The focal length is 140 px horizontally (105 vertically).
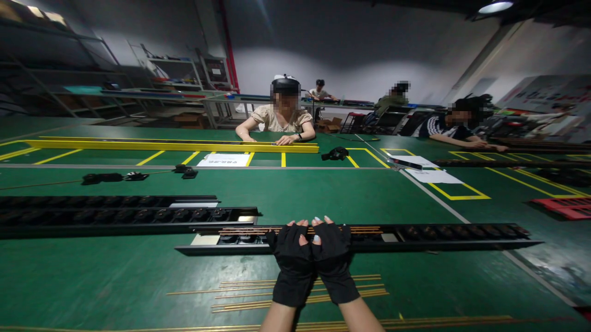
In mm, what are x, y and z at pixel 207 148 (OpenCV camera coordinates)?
(-486, -122, 768)

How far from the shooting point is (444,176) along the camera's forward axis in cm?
74.2

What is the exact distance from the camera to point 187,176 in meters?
0.60

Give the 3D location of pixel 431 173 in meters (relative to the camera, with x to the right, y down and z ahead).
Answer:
(0.701, 0.056, 0.760)

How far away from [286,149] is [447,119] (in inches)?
64.68

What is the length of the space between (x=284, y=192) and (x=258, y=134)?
860 millimetres

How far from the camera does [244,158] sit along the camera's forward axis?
75.3 cm

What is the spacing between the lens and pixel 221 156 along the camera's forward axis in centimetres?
75.4

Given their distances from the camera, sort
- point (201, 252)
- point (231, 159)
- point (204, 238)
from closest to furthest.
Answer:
point (201, 252), point (204, 238), point (231, 159)

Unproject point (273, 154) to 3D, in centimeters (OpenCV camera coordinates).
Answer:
(-29.3, -16.1, 166.8)

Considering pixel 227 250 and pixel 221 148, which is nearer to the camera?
pixel 227 250

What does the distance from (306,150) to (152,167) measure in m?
0.71

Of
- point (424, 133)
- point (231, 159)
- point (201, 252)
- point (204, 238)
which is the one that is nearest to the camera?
point (201, 252)

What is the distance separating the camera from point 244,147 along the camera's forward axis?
2.624 feet

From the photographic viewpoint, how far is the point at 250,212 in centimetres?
44.5

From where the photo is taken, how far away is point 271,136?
1.23 meters

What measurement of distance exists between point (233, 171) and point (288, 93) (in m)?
0.78

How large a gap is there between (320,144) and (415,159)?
0.60 meters

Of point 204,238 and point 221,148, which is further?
point 221,148

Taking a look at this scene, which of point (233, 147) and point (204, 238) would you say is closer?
point (204, 238)

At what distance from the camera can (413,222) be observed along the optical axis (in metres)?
0.45

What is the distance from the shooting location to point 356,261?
34.6cm

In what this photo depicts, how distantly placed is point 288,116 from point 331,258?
1104mm
